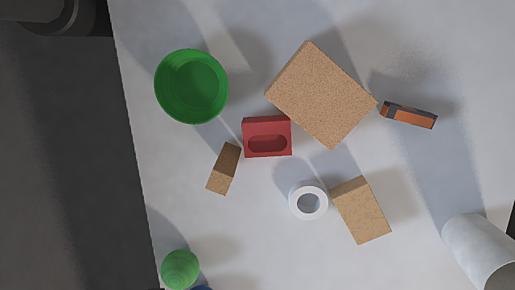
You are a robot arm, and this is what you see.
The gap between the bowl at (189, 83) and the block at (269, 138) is 3cm.
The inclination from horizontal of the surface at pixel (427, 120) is 0 deg.
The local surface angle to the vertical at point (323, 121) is 90 deg.
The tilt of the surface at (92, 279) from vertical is 0 deg.
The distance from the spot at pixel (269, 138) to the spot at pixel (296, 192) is 9cm.
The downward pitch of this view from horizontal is 70 deg.
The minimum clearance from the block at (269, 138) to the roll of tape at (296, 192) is 5cm.
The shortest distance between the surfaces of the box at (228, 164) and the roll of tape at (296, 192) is 9cm.
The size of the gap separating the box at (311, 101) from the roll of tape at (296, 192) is 6cm.
